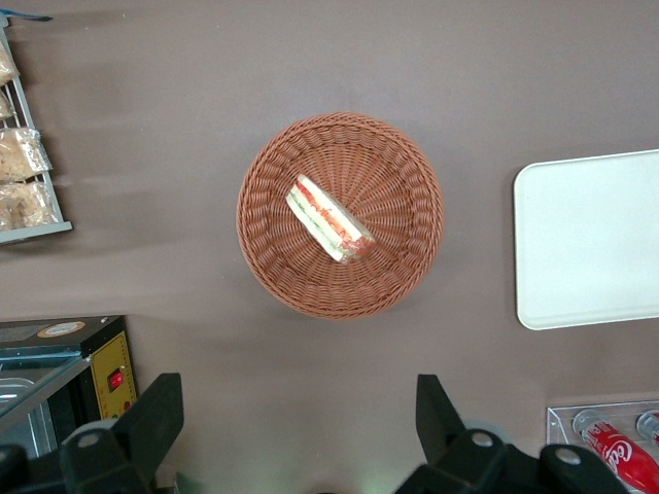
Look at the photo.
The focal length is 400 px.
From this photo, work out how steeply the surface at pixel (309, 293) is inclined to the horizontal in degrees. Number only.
50
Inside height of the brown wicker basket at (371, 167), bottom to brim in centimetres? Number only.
4
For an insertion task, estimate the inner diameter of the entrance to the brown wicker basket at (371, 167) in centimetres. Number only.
28
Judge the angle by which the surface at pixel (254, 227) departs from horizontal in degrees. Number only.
58
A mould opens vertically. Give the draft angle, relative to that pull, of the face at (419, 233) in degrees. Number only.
37
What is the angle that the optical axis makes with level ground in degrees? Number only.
80
